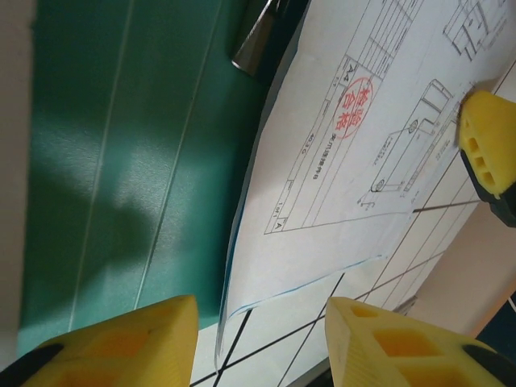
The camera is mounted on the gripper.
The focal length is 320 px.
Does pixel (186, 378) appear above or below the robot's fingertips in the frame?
Pixel (186, 378) appears below the robot's fingertips in the frame.
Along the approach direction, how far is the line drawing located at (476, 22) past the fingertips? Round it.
11 centimetres along the approach axis.
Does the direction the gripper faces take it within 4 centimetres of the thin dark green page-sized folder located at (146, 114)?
no
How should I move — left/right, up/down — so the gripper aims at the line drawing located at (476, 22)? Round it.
Go 11 centimetres right and 8 centimetres up.
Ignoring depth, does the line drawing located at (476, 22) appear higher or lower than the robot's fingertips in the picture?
In the picture, the line drawing located at (476, 22) appears higher than the robot's fingertips.
